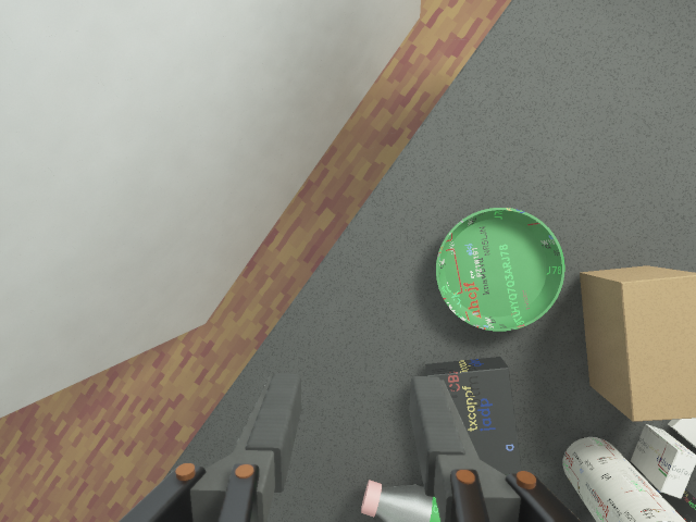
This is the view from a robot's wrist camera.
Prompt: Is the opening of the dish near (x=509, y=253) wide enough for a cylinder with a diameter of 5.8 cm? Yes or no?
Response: yes

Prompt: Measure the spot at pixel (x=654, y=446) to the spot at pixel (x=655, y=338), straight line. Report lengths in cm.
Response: 13.2 cm

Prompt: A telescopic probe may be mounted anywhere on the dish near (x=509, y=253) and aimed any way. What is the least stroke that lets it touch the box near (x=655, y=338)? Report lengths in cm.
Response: 2.1 cm

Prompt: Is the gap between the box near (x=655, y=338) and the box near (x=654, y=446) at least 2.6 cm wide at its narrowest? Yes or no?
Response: yes

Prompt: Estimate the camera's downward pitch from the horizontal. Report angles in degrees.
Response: 82 deg

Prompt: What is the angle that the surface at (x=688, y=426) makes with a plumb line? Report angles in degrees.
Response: 90 deg

